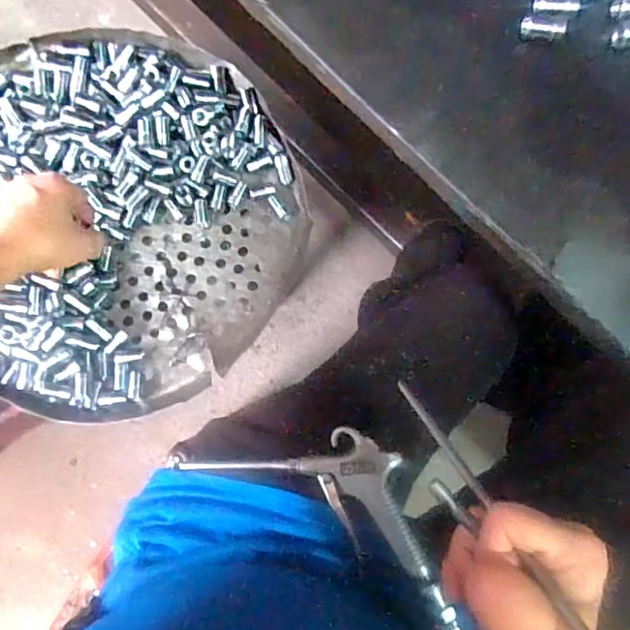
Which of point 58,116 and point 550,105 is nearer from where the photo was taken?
point 550,105

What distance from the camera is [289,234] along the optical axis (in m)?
0.580

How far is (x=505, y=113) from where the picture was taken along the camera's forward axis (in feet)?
1.288

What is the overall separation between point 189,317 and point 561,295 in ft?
1.130

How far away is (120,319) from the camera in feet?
1.858

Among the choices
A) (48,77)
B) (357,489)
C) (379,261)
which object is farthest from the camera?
(379,261)

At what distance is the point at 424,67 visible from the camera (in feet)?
1.309

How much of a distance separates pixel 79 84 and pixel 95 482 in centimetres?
62.3

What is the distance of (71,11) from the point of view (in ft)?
3.538

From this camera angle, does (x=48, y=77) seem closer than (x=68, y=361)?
No

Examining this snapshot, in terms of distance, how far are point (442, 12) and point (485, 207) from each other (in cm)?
14.0

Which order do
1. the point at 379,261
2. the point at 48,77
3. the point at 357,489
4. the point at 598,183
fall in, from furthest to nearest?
the point at 379,261, the point at 48,77, the point at 357,489, the point at 598,183

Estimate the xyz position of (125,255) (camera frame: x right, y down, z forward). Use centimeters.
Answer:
(-19.5, -5.9, 58.0)

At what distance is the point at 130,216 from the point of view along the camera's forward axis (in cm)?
58.0

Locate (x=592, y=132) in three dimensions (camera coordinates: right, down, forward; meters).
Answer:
(0.187, -0.122, 0.389)

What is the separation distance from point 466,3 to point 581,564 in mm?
361

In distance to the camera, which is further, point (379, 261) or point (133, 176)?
point (379, 261)

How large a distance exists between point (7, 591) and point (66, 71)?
2.547ft

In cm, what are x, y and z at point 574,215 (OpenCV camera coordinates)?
(17.2, -6.5, 37.7)

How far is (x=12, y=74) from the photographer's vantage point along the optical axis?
590 mm

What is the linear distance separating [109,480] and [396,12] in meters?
0.810

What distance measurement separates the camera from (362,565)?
40.6 centimetres

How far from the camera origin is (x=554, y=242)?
1.221ft
